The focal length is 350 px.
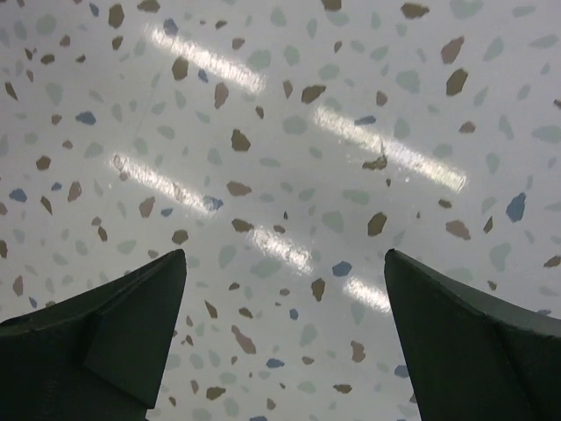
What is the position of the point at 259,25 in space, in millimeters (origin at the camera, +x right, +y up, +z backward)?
(-22, 148, -267)

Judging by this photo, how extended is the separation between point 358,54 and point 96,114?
225 millimetres

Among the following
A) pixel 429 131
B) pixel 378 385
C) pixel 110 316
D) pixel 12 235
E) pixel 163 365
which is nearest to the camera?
pixel 110 316

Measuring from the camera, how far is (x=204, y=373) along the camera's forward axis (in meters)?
0.313

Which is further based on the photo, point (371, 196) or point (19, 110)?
point (19, 110)

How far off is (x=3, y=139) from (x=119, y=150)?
0.389 ft

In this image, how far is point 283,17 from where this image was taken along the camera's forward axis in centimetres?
26.4

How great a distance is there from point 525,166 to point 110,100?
13.21 inches

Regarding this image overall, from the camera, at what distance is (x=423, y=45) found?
251mm

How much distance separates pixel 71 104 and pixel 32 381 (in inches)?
12.08

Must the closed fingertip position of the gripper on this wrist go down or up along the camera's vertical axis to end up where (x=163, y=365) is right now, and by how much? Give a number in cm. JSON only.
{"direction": "down", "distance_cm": 3.6}

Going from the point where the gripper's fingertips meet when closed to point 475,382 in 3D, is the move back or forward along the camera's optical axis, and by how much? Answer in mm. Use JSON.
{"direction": "back", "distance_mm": 71}

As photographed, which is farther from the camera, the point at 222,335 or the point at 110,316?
the point at 222,335

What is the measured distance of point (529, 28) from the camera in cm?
23.9

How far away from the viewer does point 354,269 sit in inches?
11.03

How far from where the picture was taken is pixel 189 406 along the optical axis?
0.320m

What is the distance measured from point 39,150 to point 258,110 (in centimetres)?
20.7

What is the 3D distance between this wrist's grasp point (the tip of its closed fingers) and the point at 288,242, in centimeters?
13.6

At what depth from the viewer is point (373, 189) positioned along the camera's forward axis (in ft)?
0.885

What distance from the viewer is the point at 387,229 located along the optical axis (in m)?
0.272

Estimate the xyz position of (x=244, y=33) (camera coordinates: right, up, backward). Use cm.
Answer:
(-3.3, 14.3, -27.0)

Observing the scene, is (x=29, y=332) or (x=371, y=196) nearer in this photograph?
(x=29, y=332)

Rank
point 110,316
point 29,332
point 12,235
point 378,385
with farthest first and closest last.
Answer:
point 12,235
point 378,385
point 110,316
point 29,332

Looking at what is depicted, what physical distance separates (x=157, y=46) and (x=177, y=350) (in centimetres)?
26.5

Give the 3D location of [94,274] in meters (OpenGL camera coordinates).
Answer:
(-0.180, -0.055, -0.318)

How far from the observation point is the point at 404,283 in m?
0.126

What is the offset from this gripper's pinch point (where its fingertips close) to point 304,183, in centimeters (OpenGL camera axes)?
(1.5, 4.4, -12.8)
